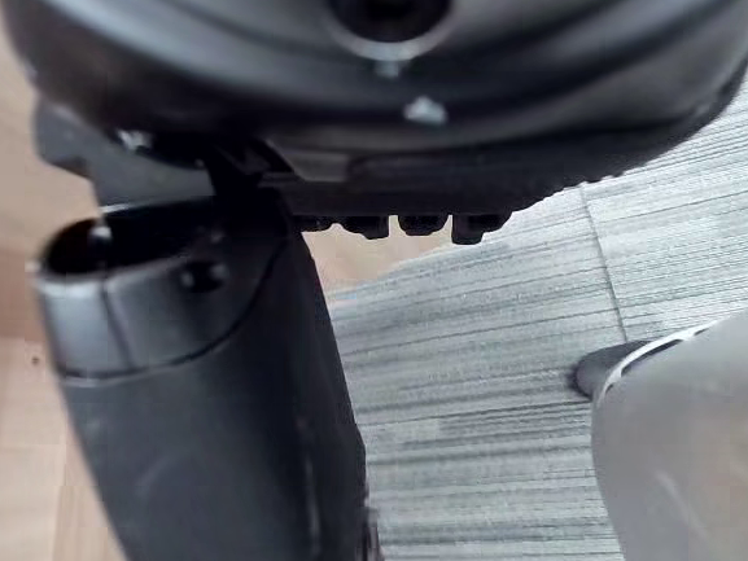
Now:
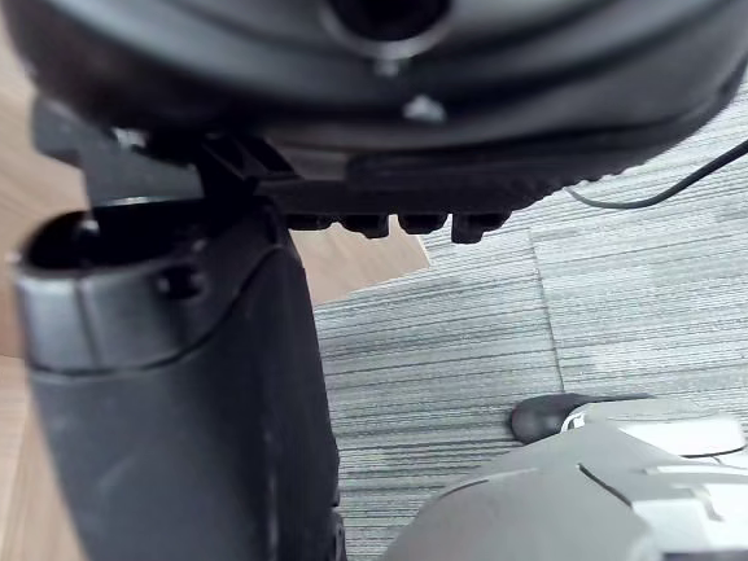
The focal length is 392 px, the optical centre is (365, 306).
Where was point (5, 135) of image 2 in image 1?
hidden
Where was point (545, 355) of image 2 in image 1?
[606, 315]
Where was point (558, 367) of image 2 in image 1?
[621, 326]
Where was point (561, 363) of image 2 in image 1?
[625, 322]
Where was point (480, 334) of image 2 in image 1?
[535, 299]
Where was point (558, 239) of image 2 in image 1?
[612, 195]
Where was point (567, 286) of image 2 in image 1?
[626, 244]
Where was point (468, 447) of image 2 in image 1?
[530, 413]
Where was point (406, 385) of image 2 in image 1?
[459, 354]
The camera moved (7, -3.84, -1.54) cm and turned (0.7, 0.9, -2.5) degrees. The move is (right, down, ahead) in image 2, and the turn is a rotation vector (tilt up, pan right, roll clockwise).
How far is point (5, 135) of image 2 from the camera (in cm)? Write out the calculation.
Same point in image 1: hidden, so can't triangulate
Depth by eye ≈ 25.4 cm
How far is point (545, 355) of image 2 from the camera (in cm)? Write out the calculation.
Same point in image 1: (606, 315)
Lens distortion: small
Corrected for the turn = (606, 315) rotated by (-0.7, -0.9, 2.5) degrees = (597, 330)
Shift in x = 597 − 545 = 52 px
Pixels from centre = 597 − 365 = 232 px
Depth = (focal length × move right − pixels from centre × move ahead) ÷ shift = (392 × 7 − 232 × (-1.54)) ÷ 52 = (2744 − (-357.28)) ÷ 52 = 3101.28 ÷ 52 = 59.6 cm
